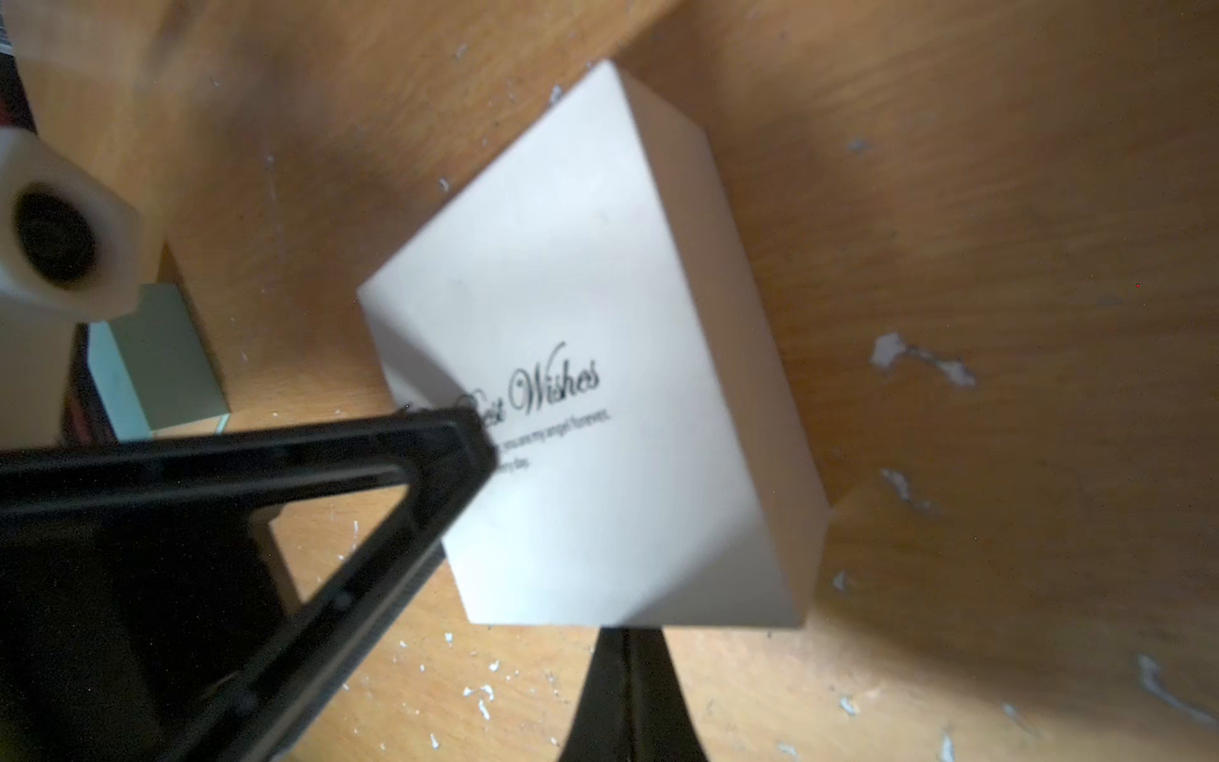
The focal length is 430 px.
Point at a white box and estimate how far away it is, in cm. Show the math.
Pixel: (569, 297)
Endpoints: (509, 149), (670, 624)
Apparent size = sqrt((670 - 509)^2 + (624 - 149)^2) = 502 px
True size ≈ 7.9 cm
Depth = focal length * true size / apparent size = 430 * 7.9 / 502 = 6.8 cm
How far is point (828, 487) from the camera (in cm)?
8.6
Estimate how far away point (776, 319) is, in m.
0.086
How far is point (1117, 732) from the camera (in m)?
0.070
